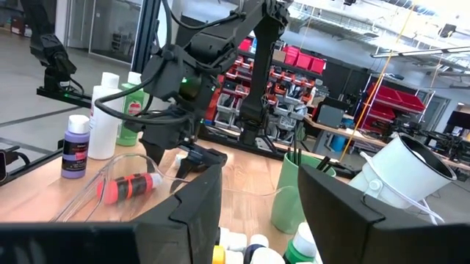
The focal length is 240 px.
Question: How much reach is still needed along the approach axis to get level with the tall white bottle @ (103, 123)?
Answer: 31.5 centimeters.

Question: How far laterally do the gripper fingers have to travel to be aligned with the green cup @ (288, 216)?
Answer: 7.3 centimeters to the right.

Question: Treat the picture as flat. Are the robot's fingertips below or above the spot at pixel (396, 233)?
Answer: Above.

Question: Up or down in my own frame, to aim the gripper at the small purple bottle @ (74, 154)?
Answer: Down.

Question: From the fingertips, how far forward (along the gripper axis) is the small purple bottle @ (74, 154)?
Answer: 23.4 centimeters.

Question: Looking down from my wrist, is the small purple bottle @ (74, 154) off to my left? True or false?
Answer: True.

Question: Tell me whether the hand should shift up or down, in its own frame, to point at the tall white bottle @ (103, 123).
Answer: Down.

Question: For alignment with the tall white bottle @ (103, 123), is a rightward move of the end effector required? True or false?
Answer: False.

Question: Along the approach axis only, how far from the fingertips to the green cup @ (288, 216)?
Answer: 21.9 centimeters.

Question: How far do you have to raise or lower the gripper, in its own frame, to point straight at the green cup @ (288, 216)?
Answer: 20.6 centimeters down.

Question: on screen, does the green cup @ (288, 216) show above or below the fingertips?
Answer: Below.

